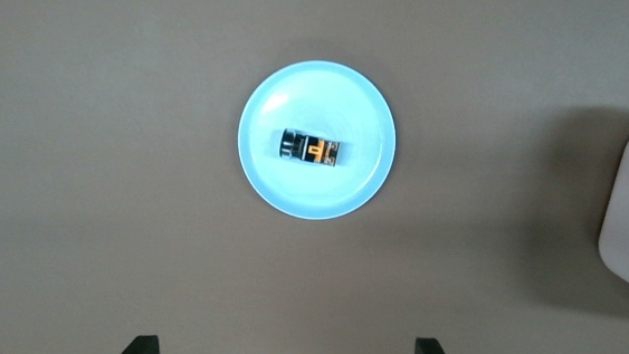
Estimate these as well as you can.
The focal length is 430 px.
The estimated width of the light blue plate is 185 mm.
